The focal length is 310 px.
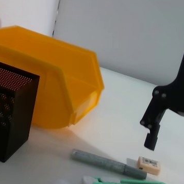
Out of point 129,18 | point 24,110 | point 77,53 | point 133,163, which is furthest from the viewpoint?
point 129,18

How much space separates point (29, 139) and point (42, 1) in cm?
43.4

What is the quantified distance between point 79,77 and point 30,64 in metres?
0.137

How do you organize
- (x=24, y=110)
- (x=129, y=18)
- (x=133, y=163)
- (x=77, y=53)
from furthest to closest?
1. (x=129, y=18)
2. (x=77, y=53)
3. (x=133, y=163)
4. (x=24, y=110)

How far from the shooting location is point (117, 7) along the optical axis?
2.827 feet

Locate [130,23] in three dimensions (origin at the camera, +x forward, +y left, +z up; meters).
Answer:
(0.868, -0.105, 0.187)

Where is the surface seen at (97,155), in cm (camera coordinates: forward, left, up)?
(46.9, -0.7, -9.4)

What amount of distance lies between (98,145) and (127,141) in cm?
6.1

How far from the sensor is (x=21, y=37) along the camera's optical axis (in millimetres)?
608

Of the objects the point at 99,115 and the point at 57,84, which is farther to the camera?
the point at 99,115

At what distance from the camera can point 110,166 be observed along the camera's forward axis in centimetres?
46.2

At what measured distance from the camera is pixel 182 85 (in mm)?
369

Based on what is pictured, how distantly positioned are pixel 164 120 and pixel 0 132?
383 mm

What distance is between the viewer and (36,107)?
51.0cm

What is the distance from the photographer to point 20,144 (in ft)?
1.507

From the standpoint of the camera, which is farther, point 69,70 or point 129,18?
point 129,18

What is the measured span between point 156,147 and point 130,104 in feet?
0.543

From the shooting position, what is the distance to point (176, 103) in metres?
0.370

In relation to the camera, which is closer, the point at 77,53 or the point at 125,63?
the point at 77,53

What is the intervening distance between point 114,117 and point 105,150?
0.127 m

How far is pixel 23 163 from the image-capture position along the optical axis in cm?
43.1

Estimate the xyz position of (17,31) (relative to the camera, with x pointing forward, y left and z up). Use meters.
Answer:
(0.607, 0.147, 0.120)

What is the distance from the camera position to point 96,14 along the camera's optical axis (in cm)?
88.5
